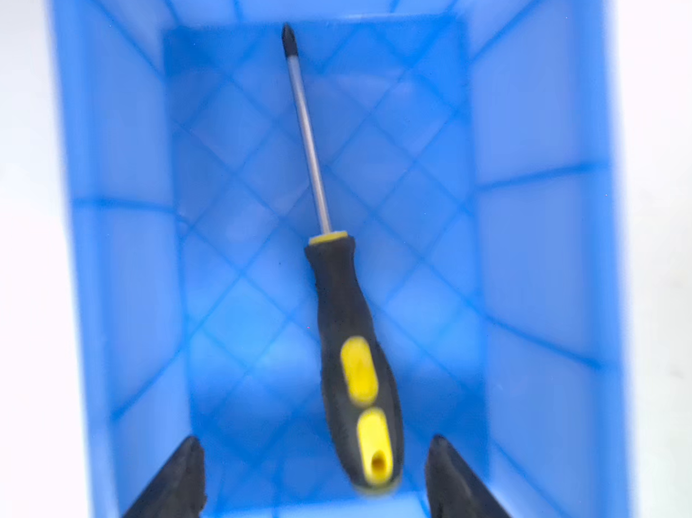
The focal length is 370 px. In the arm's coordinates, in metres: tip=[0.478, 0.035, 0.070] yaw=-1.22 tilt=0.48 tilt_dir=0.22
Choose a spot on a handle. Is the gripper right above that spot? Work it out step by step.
Handle: pixel (360, 396)
Going straight down, the gripper lands at: (298, 379)
Gap right in the picture ≈ 0.018 m
Gap up in the picture ≈ 0.003 m
Picture right, in the arm's axes = (cos(yaw), sin(yaw)) = (cos(-1.22), sin(-1.22)) = (0.344, -0.939)
Picture up, in the arm's axes = (-sin(yaw), cos(yaw)) = (0.939, 0.344)
Move = gap right × picture right + gap up × picture up = 0.018 × (0.344, -0.939) + 0.003 × (0.939, 0.344) = (0.009, -0.016) m
New position = tip + move = (0.478, 0.035) + (0.009, -0.016) = (0.487, 0.019) m
Distance to move = √(0.009² + (-0.016)²) = 0.018 m
Lined up (within 0.02 m)? 0.018 < 0.02, so yes
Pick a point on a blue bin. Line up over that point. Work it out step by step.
Blue bin: pixel (445, 15)
Going straight down, the gripper lands at: (298, 379)
Gap right in the picture ≈ 0.056 m
Gap up in the picture ≈ 0.131 m
Picture right, in the arm's axes = (cos(yaw), sin(yaw)) = (cos(-1.22), sin(-1.22)) = (0.344, -0.939)
Picture up, in the arm's axes = (-sin(yaw), cos(yaw)) = (0.939, 0.344)
Move = gap right × picture right + gap up × picture up = 0.056 × (0.344, -0.939) + 0.131 × (0.939, 0.344) = (0.142, -0.008) m
New position = tip + move = (0.478, 0.035) + (0.142, -0.008) = (0.620, 0.027) m
Distance to move = √(0.142² + (-0.008)²) = 0.142 m
Lined up before the move (within 0.02 m)? 0.142 ≥ 0.02, so no
